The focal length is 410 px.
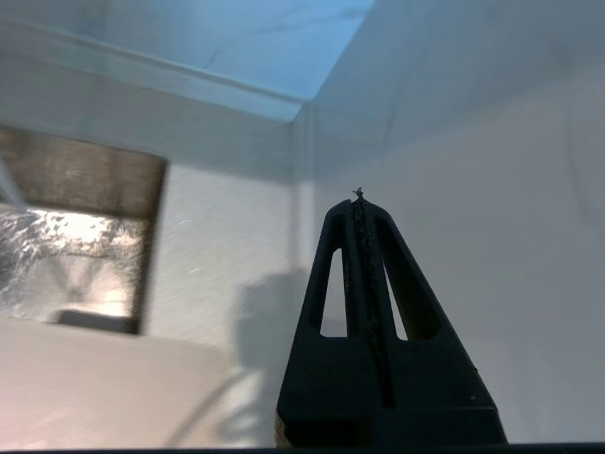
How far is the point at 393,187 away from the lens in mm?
350

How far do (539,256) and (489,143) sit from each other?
0.08 meters

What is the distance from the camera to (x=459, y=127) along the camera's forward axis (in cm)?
28.5

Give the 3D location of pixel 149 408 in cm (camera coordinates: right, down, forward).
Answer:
(-15.9, 18.8, 42.3)

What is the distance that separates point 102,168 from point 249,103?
0.717 ft

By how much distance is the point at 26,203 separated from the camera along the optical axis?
63.0 cm

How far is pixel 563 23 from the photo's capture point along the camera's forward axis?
0.718ft

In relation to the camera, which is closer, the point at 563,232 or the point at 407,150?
the point at 563,232

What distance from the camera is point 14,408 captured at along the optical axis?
38.7cm

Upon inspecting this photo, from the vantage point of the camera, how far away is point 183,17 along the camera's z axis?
0.48m

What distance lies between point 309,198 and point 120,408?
0.31 meters

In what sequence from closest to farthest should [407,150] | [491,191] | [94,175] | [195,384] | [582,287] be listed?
[582,287] → [491,191] → [407,150] → [195,384] → [94,175]

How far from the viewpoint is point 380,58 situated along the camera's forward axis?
414mm

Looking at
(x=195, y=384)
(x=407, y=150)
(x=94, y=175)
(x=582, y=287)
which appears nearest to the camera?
(x=582, y=287)

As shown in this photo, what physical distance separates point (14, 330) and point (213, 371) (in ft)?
0.66

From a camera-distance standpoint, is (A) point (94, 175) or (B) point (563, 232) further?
(A) point (94, 175)

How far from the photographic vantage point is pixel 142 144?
20.78 inches

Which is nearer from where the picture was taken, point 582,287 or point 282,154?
point 582,287

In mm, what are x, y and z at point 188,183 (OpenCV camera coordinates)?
(-147, -56, 530)

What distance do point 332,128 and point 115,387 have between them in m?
0.37

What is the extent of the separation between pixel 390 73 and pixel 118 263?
489 millimetres

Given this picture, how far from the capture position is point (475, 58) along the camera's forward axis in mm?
280

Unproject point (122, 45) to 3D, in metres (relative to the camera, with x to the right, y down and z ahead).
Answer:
(-0.224, -0.226, 0.513)
